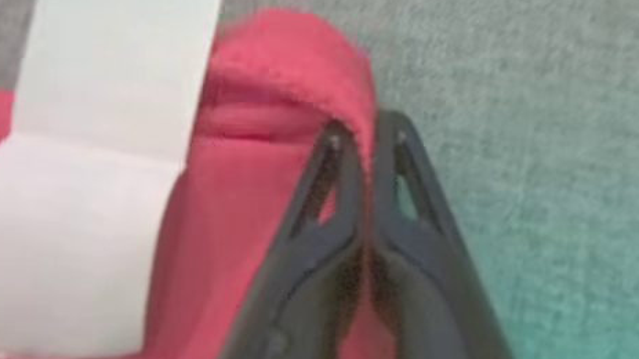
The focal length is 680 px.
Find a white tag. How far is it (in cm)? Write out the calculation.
Location: (97, 137)
Edges: (9, 125), (184, 167)
Span in the image = √((184 - 9)² + (167 - 125)²) = 180 px
Physical span ≈ 2.6 cm
Distance = focal length × physical span / span in the image = 680 × 2.6 / 180 = 9.8 cm
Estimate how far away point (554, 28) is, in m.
0.115
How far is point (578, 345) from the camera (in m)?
0.100
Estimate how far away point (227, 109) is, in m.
0.106
